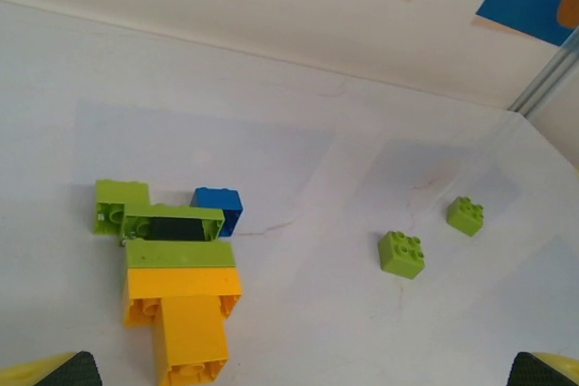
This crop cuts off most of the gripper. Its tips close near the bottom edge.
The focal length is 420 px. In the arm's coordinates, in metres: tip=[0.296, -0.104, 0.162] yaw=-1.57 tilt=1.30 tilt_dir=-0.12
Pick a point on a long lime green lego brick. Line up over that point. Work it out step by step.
Long lime green lego brick: pixel (142, 255)
Going straight down, the gripper lands: below the picture
Error right in the picture ≈ -0.049 m
Error up in the picture ≈ 0.114 m
Picture right, in the arm's axes = (cos(yaw), sin(yaw)) = (cos(-1.57), sin(-1.57)) = (0.001, -1.000)
Picture up, in the arm's axes = (-sin(yaw), cos(yaw)) = (1.000, 0.001)
Move = error right × picture right + error up × picture up = -0.049 × (0.001, -1.000) + 0.114 × (1.000, 0.001) = (0.114, 0.049) m
Goal = tip + move = (0.296, -0.104) + (0.114, 0.049) = (0.410, -0.055) m
Distance to move = √(0.114² + 0.049²) = 0.124 m
Lined up before moving (within 0.02 m)? 0.124 ≥ 0.02, so no
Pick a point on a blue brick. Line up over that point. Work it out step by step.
Blue brick: pixel (223, 199)
Going straight down, the gripper lands: below the picture
Error right in the picture ≈ -0.011 m
Error up in the picture ≈ 0.179 m
Picture right, in the arm's axes = (cos(yaw), sin(yaw)) = (cos(-1.57), sin(-1.57)) = (0.001, -1.000)
Picture up, in the arm's axes = (-sin(yaw), cos(yaw)) = (1.000, 0.001)
Move = error right × picture right + error up × picture up = -0.011 × (0.001, -1.000) + 0.179 × (1.000, 0.001) = (0.179, 0.011) m
Goal = tip + move = (0.296, -0.104) + (0.179, 0.011) = (0.475, -0.093) m
Distance to move = √(0.179² + 0.011²) = 0.179 m
Lined up before moving (within 0.02 m)? 0.179 ≥ 0.02, so no
